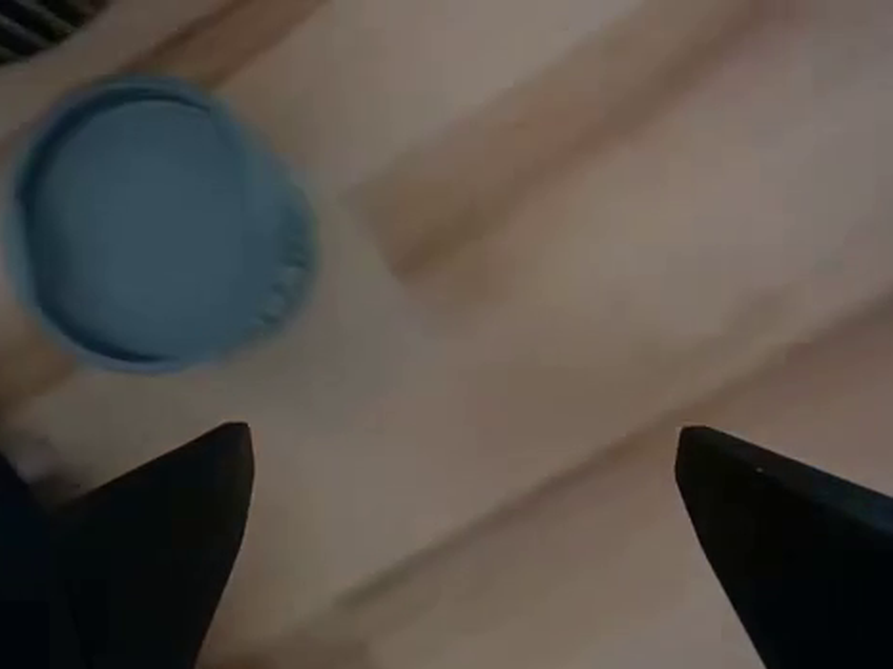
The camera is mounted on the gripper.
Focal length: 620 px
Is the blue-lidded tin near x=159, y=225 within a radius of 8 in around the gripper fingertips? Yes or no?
yes
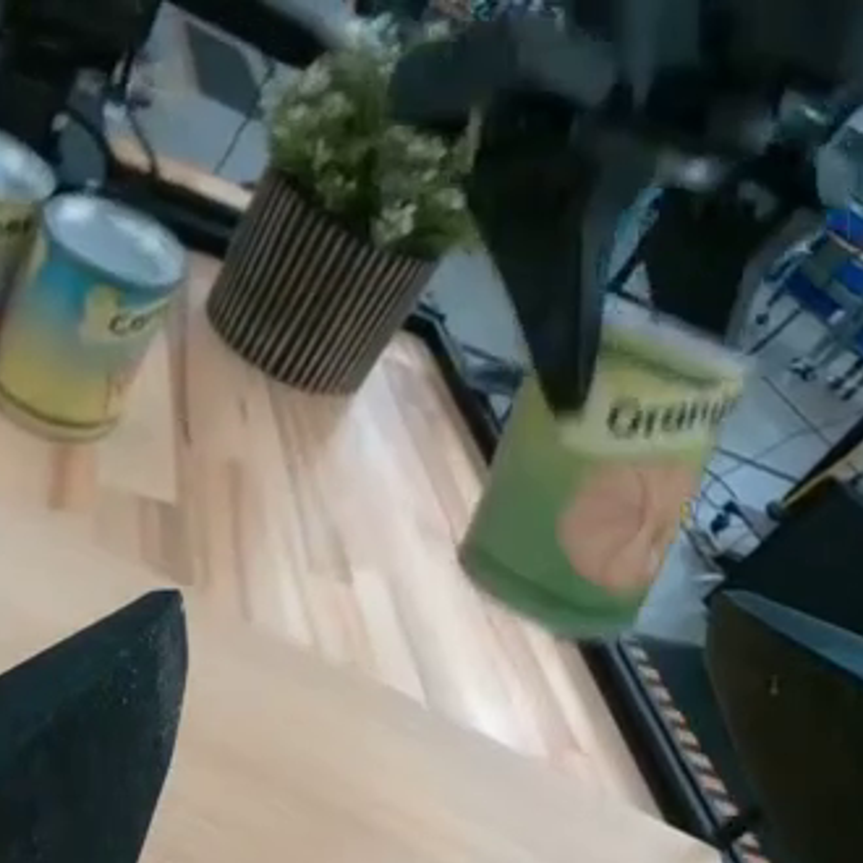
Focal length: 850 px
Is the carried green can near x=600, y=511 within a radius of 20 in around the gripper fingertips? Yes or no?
yes
